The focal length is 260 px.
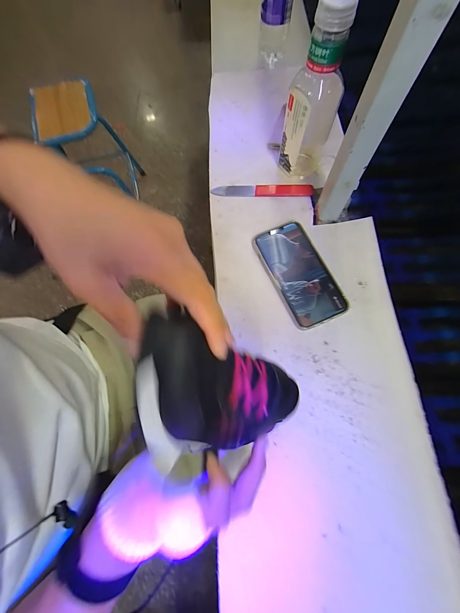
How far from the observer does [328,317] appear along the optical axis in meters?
0.354

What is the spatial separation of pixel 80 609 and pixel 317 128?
24.69 inches

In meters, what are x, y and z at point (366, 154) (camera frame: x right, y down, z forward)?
(0.158, -0.175, 0.297)

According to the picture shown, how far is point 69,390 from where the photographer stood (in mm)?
315

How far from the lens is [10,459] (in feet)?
0.735

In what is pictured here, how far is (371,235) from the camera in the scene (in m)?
0.390

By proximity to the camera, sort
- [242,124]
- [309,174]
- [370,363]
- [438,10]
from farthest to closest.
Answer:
[242,124] → [309,174] → [370,363] → [438,10]

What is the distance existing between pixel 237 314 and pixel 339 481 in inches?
9.26

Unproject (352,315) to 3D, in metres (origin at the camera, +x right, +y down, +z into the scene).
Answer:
(0.173, 0.013, 0.364)

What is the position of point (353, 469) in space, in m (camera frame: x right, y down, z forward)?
(0.145, 0.191, 0.302)

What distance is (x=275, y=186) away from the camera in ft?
1.427

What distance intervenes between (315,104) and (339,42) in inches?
2.97

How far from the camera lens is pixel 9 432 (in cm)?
22.5

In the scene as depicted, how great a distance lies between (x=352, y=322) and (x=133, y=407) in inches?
13.16

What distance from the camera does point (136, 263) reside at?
0.148m

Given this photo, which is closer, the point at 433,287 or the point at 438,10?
the point at 438,10

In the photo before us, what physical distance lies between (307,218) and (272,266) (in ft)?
0.348

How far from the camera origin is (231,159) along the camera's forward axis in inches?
18.26

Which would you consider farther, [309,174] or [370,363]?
[309,174]

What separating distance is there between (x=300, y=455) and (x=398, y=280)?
0.340 m

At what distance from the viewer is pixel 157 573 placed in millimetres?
805

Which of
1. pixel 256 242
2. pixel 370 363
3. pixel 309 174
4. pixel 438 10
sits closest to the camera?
pixel 438 10

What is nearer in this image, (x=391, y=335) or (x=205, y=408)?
(x=205, y=408)
